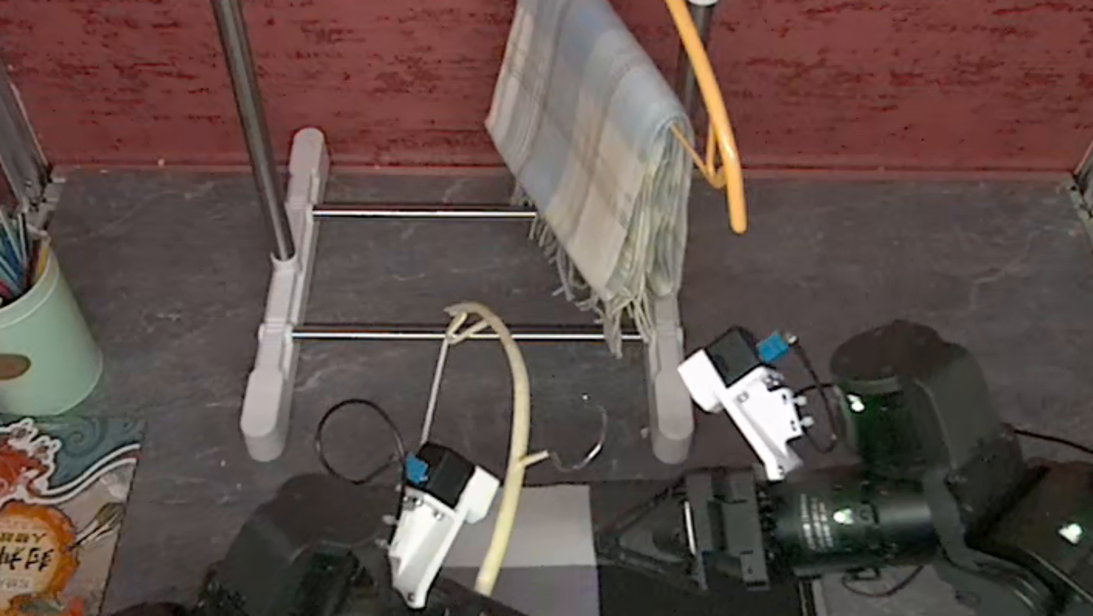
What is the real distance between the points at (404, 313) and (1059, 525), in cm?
71.7
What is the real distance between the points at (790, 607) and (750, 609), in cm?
3.3
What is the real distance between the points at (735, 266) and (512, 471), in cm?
49.1
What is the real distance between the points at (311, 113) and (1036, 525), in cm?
89.1
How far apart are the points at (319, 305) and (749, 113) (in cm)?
49.3
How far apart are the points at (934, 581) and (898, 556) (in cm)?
40.6
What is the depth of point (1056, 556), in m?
0.499
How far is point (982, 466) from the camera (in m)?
0.544
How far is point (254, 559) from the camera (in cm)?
55.9
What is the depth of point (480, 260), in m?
1.156
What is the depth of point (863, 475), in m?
0.597
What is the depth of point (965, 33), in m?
1.126
